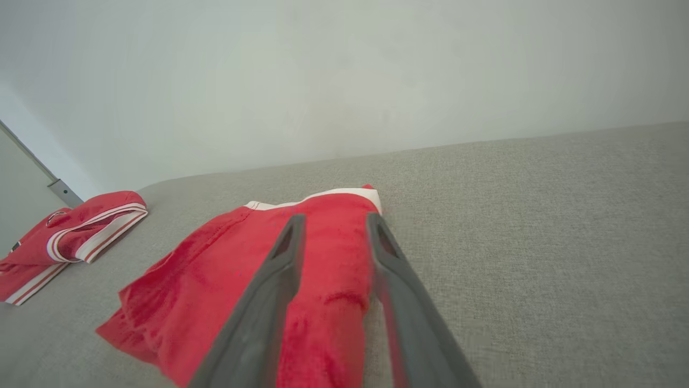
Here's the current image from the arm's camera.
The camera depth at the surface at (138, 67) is 58.9 centimetres.
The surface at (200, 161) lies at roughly 71.2 centimetres from the camera.
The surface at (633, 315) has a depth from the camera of 13.7 centimetres.
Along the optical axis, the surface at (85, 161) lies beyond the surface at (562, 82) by 48.5 centimetres.
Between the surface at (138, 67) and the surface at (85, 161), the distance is 52.4 centimetres.
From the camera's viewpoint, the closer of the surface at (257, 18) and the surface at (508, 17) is the surface at (508, 17).
